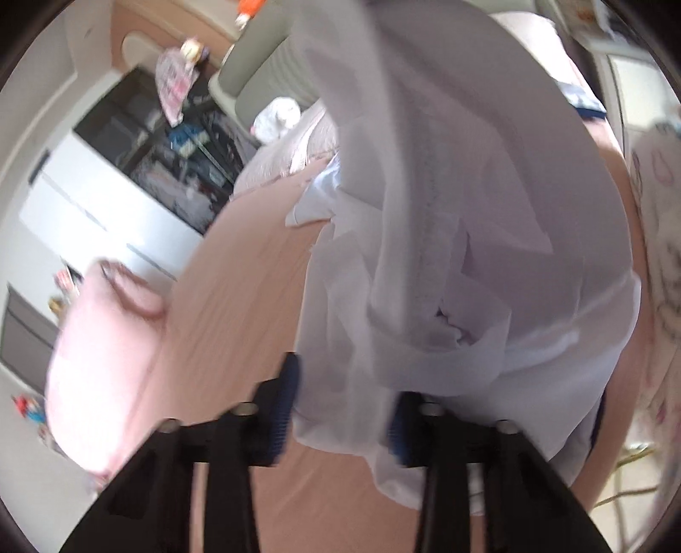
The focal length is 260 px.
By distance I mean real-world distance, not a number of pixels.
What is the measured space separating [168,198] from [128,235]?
0.420m

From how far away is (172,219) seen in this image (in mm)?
1605

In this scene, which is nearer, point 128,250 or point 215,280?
point 215,280

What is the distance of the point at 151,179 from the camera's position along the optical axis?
1445 mm

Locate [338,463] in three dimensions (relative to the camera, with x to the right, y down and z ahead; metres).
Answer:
(0.000, 0.131, 0.165)

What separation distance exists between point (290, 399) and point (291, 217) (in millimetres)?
409

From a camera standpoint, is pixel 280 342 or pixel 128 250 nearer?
pixel 280 342

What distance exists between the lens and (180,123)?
1465 mm

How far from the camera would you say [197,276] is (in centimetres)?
80.7

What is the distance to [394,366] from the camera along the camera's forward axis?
83 mm

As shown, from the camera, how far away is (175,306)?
83.1 centimetres

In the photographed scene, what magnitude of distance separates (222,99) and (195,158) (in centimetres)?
74.3

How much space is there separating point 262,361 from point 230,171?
2.038 metres

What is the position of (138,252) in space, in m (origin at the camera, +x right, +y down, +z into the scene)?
(-1.444, -0.273, 1.455)

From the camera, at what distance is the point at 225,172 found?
5.959ft

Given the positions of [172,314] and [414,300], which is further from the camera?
[172,314]

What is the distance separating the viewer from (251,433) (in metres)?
0.067
